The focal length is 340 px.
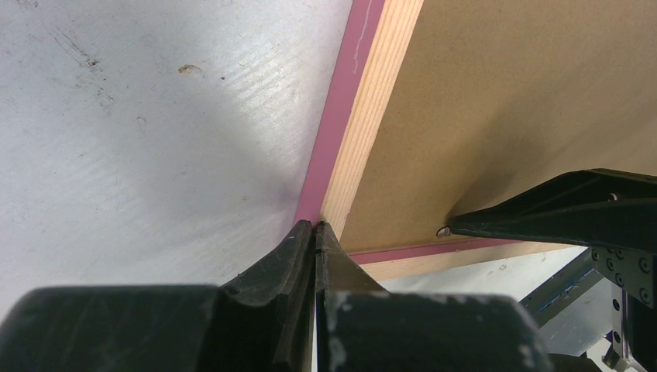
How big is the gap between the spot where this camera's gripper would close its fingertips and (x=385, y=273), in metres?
0.07

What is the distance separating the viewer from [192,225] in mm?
143

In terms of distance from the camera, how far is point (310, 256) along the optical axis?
116 mm

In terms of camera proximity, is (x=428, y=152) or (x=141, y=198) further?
(x=428, y=152)

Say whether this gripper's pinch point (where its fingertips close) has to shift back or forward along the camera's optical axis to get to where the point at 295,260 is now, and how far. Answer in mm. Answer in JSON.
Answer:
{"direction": "back", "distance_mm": 53}

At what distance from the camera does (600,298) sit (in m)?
0.55

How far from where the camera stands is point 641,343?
0.596 ft

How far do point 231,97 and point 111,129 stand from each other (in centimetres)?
4.1

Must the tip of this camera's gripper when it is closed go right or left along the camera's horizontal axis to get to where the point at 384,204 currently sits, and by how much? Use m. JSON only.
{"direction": "right", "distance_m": 0.035}

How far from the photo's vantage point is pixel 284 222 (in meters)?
0.17

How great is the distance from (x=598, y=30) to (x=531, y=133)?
0.06 metres

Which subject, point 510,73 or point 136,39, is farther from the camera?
point 510,73

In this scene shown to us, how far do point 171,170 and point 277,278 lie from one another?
0.232ft

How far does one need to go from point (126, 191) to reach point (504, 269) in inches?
12.52

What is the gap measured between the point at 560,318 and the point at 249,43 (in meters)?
0.59

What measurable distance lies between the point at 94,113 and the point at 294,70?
0.225 ft

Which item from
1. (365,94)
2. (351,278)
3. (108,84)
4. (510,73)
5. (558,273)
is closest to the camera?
(351,278)

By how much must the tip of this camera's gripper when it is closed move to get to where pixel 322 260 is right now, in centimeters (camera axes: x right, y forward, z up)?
(0.4, -5.2, -0.3)

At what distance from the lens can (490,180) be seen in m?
0.21

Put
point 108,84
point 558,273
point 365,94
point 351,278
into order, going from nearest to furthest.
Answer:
point 351,278
point 108,84
point 365,94
point 558,273

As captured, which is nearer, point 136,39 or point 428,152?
point 136,39

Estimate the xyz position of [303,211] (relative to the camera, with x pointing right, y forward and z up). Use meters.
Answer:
(-0.011, 0.158, -0.010)

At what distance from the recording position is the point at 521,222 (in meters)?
0.17

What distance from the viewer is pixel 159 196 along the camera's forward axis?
0.13 meters

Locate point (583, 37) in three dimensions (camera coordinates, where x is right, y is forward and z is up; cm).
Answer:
(13.5, 17.4, 8.0)

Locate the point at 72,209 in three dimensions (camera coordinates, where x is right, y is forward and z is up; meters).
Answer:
(-0.091, 0.118, -0.007)

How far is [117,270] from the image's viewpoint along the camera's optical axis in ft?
0.46
